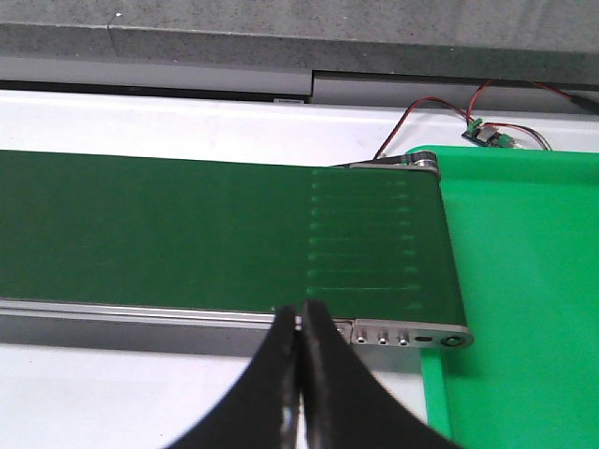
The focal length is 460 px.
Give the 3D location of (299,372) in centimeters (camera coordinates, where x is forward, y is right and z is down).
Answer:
(9.0, 0.1, 3.1)

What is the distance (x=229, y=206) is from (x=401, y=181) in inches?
5.79

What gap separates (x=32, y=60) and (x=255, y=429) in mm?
604

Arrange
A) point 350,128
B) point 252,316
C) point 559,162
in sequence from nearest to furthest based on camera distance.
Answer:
point 252,316
point 559,162
point 350,128

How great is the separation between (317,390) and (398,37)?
49.3 centimetres

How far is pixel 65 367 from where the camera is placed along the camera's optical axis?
355 mm

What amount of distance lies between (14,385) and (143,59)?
0.359 m

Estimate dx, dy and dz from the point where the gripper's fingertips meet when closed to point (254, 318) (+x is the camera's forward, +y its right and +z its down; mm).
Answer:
(198, -32, 40)

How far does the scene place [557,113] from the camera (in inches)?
22.58

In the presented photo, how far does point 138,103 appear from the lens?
56.9 cm

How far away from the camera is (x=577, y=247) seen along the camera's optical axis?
433mm

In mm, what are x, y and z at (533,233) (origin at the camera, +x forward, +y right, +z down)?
(443, 227, 19)

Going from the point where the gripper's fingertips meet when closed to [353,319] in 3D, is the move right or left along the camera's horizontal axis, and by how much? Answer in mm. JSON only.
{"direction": "right", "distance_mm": 35}

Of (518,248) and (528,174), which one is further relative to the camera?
(528,174)

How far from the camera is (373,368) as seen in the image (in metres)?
0.360

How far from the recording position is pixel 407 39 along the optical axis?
503 millimetres

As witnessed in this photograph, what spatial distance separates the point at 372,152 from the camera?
1.710ft

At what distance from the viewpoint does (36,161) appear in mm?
401

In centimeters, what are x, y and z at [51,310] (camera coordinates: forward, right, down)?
(32.0, -16.9, 6.6)

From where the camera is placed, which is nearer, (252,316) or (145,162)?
(252,316)

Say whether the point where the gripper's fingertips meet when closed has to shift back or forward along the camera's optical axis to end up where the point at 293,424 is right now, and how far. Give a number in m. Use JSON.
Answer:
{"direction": "back", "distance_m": 0.051}

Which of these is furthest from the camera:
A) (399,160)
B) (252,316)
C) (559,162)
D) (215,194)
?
(559,162)

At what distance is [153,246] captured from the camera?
0.347 metres

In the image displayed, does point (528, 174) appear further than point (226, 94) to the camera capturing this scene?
No

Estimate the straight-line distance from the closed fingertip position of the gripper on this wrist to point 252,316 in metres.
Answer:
0.204

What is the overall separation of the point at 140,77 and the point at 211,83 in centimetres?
8.4

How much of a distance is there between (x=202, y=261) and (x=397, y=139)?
0.974ft
